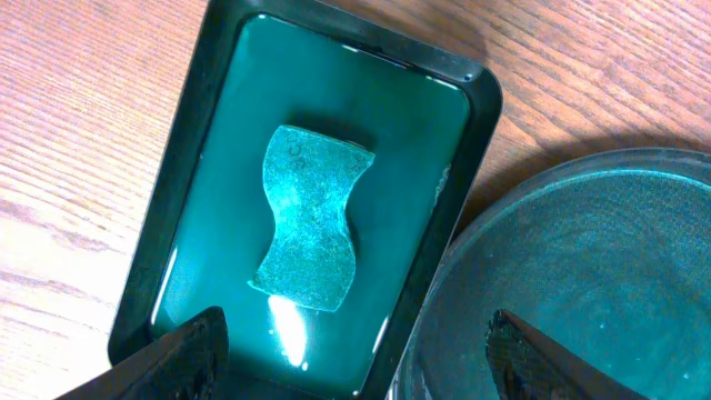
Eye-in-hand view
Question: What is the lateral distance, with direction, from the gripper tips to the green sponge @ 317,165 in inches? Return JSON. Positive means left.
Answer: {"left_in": 1.0}

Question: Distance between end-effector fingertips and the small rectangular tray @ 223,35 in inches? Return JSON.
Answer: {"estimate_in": 8.7}

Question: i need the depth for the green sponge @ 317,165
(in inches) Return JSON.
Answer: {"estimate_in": 9.1}

